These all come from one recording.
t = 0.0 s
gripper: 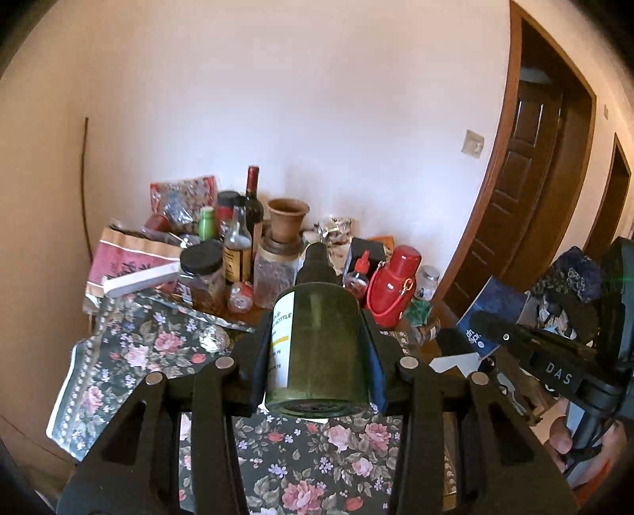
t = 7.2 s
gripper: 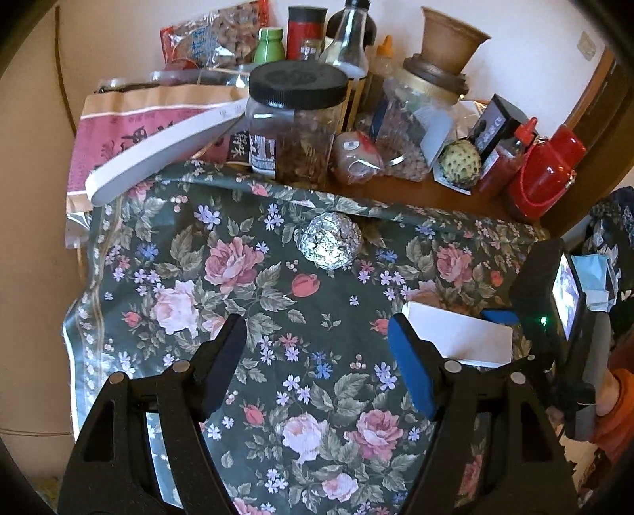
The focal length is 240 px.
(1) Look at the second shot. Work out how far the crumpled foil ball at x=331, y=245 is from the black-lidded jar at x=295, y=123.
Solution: about 4.5 in
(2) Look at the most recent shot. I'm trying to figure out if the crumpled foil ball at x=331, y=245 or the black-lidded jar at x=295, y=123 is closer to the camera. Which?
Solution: the black-lidded jar
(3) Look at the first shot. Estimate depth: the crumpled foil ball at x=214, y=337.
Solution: about 16.2 in
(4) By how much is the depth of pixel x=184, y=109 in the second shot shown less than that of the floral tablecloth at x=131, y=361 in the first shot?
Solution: 4.0 in
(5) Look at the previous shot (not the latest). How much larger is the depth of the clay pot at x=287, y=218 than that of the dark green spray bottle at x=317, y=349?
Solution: about 14.9 in
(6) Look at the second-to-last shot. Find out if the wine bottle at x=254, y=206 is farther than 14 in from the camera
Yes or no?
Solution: yes
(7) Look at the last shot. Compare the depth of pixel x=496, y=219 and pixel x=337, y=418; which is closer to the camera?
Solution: pixel x=337, y=418
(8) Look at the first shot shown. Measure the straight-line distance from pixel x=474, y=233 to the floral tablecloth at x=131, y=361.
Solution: about 45.3 in
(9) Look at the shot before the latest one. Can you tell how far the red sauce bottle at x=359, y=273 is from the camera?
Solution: about 21.4 in
